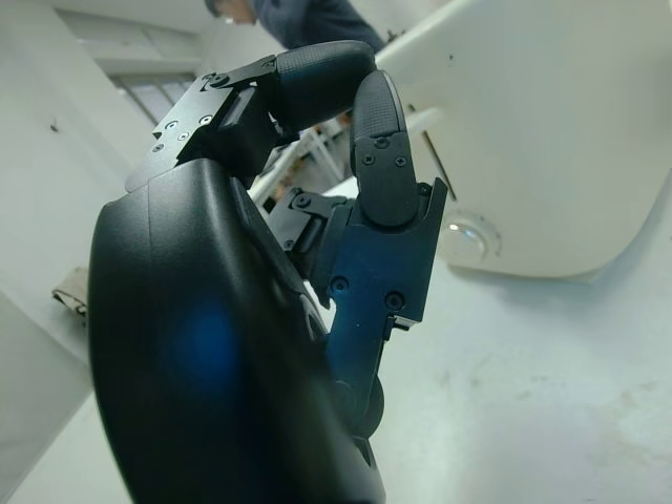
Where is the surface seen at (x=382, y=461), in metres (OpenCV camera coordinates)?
(0.028, 0.112, 0.160)

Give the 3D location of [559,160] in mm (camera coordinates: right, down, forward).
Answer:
(103, -37, 139)

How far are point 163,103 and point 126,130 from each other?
996 mm

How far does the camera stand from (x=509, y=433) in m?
0.137

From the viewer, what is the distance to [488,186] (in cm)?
16.0

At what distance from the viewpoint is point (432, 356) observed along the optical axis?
0.192 m

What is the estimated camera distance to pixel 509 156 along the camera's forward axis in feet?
0.477

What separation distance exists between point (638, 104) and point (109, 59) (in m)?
3.499

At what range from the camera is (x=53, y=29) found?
216.9cm

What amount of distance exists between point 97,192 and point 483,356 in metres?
2.457

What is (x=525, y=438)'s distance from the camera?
0.133 meters

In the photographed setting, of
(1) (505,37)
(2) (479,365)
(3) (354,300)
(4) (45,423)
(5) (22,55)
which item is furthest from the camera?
(5) (22,55)

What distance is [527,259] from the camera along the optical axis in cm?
17.3

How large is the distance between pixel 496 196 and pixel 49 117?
2.682 m

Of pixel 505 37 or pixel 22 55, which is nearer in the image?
pixel 505 37

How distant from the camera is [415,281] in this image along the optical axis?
0.076 m

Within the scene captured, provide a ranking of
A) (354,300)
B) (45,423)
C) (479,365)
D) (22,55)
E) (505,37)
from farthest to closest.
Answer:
(22,55)
(45,423)
(479,365)
(505,37)
(354,300)

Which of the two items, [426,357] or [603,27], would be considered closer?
[603,27]

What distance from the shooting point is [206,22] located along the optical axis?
347.6 centimetres

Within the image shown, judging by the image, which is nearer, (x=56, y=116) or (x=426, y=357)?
(x=426, y=357)

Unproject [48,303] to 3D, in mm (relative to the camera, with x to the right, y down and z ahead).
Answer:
(-1392, 298, 1534)

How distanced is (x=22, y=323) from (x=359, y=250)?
198.4 cm

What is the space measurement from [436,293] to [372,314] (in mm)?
173
